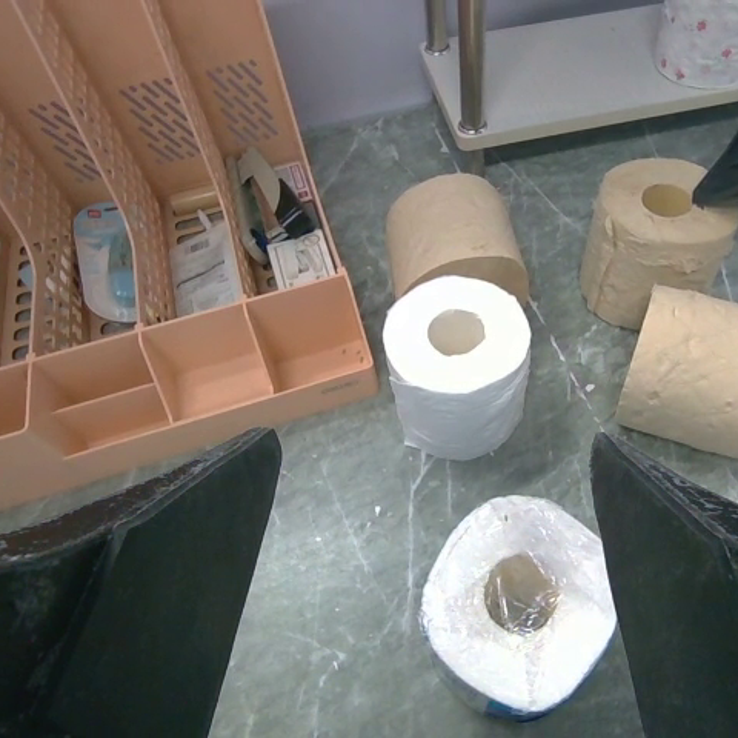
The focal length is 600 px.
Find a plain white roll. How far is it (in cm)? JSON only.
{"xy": [511, 675], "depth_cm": 29.8}
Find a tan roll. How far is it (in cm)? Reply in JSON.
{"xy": [651, 237], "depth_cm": 46.5}
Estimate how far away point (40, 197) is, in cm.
55.2
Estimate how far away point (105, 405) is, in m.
0.459
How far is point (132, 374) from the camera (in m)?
0.478
